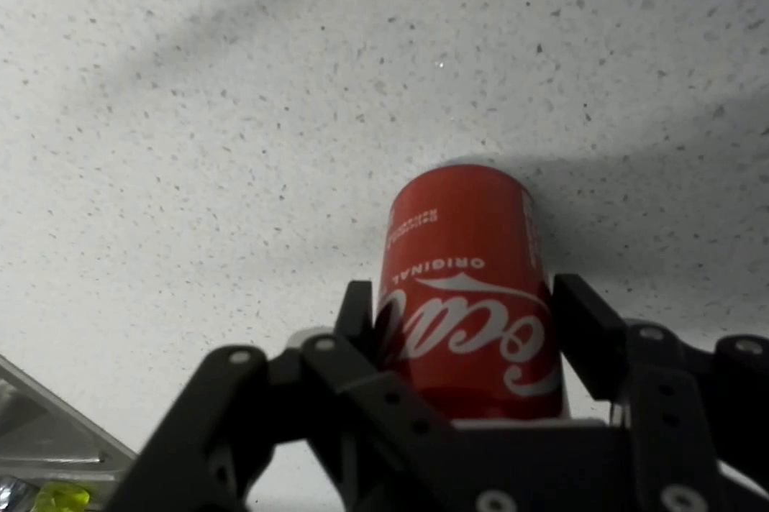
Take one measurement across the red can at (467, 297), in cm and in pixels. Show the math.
Real span ≈ 4.8 cm
Endpoints: (390, 311), (545, 283)
Span in pixels = √((545 − 390)² + (311 − 283)²) = 158 px
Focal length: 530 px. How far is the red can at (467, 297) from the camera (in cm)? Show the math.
Distance = focal length × real span ÷ span in pixels = 530 × 4.8 ÷ 158 = 16.1 cm
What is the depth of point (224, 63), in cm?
19.1
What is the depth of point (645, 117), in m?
0.168
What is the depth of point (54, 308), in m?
0.351
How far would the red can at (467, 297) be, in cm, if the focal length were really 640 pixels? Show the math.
Distance = focal length × real span ÷ span in pixels = 640 × 4.8 ÷ 158 = 19.4 cm
